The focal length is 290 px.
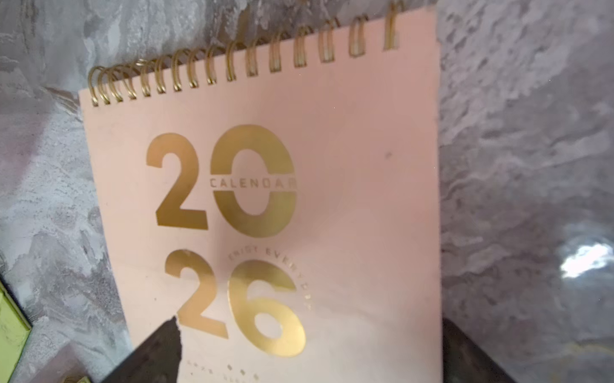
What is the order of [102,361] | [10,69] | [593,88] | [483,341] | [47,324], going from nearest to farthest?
[593,88], [483,341], [10,69], [102,361], [47,324]

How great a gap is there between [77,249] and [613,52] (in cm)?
26.3

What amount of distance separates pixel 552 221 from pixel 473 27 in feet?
0.176

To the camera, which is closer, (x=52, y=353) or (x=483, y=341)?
(x=483, y=341)

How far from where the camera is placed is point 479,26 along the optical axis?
0.075 metres

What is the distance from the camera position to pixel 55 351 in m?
0.240

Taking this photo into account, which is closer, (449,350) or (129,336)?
(449,350)

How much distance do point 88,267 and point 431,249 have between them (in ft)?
0.680

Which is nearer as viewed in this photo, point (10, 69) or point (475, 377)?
point (475, 377)

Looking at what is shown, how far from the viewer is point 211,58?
108mm

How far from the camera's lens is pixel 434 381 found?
0.097 m

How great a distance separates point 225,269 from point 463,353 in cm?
9.4

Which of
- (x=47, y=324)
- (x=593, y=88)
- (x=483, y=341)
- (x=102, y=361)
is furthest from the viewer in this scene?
(x=47, y=324)

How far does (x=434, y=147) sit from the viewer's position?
0.085 metres

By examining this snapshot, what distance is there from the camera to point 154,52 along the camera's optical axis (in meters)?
0.123

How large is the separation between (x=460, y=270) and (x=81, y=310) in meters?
0.243

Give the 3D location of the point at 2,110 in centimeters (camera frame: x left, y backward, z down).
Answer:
(20.7, -18.8, -5.2)

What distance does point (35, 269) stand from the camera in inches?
8.77

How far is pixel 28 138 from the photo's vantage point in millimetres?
183

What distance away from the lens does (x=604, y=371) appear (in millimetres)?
84

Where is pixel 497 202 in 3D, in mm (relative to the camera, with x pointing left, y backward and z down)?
(-55, -84, 3)

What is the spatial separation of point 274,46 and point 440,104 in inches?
2.25

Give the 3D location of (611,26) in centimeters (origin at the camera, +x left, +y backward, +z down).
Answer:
(-7.1, -6.6, -3.6)
